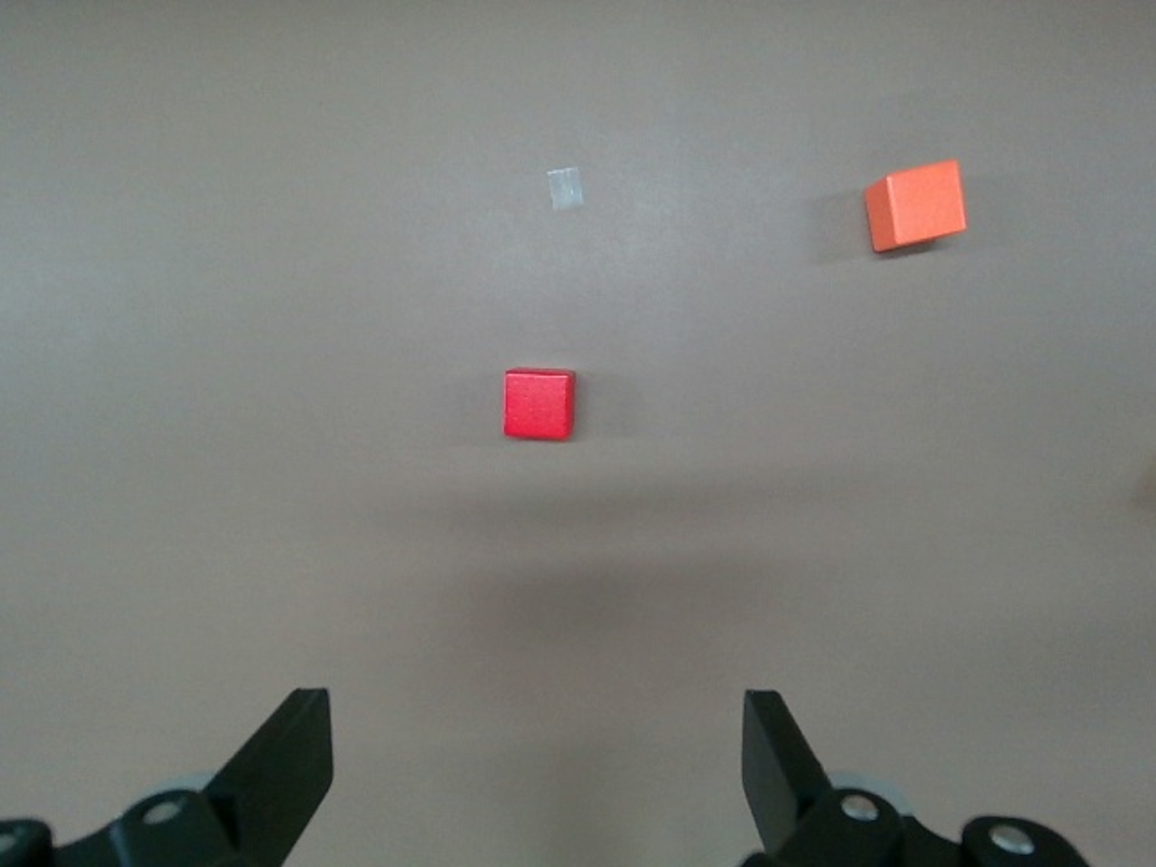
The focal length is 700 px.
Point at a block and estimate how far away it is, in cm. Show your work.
Pixel: (913, 203)
Opposite edges: (908, 170), (923, 241)
Size in the image = sqrt((923 - 908)^2 + (241 - 170)^2) = 73 px
True size: about 5.0 cm
Distance = focal length * true size / size in the image = 700 * 5.0 / 73 = 47.9 cm
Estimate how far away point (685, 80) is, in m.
0.526
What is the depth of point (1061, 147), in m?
0.518
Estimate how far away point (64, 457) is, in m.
0.597
